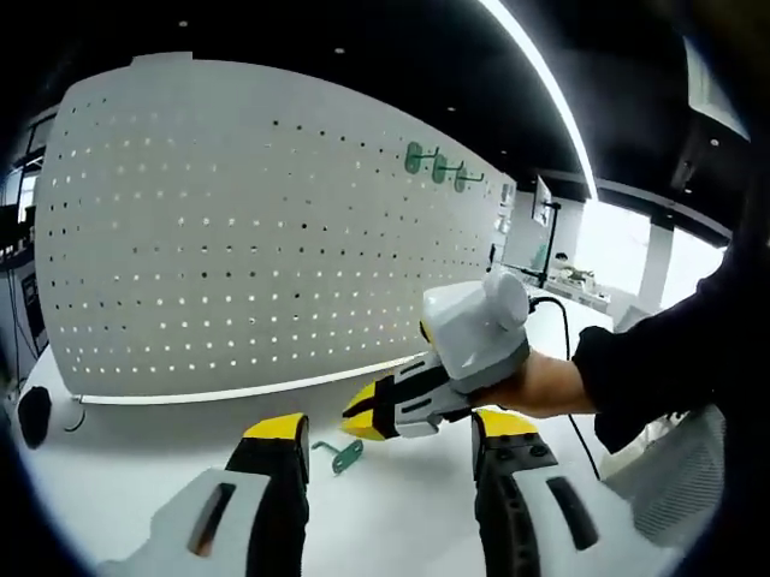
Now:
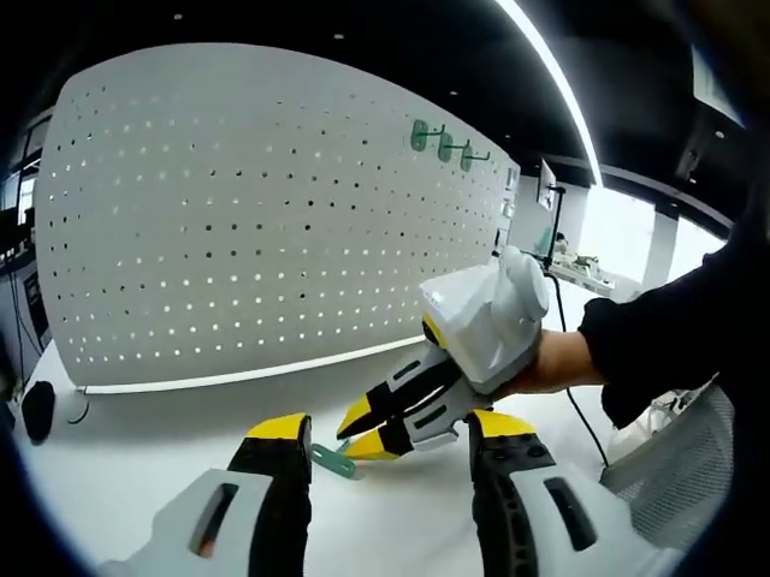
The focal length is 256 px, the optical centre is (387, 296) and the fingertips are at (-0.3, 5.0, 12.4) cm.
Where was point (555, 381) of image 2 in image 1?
[544, 403]
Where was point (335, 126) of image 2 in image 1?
[330, 148]
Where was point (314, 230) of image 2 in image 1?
[307, 253]
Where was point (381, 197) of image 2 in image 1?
[375, 220]
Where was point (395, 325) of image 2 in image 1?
[387, 345]
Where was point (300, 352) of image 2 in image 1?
[293, 372]
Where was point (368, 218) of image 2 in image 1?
[361, 240]
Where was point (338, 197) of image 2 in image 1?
[332, 220]
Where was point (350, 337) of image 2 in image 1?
[343, 357]
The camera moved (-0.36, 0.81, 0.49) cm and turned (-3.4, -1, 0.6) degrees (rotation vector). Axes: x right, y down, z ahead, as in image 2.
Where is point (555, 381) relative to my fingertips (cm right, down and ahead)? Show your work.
Same point in image 1: (544, 403)
Lens distortion: too large to triangulate
Estimated depth ≈ 16.4 cm
Right of the camera ≈ 13.4 cm
Down from the camera ≈ 6.8 cm
From the fingertips = (right, down, depth) - fingertips = (13.4, 6.8, 16.4) - (-0.3, 5.0, 12.4) = (13.7, 1.8, 4.0) cm
Between the fingers? no
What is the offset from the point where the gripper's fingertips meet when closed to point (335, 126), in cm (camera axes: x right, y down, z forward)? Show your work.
Same point in image 1: (330, 148)
Lens distortion: too large to triangulate
Estimated depth ≈ 21.8 cm
Right of the camera ≈ -5.4 cm
Down from the camera ≈ -17.5 cm
From the fingertips = (right, down, depth) - fingertips = (-5.4, -17.5, 21.8) - (-0.3, 5.0, 12.4) = (-5.1, -22.5, 9.4) cm
Between the fingers? no
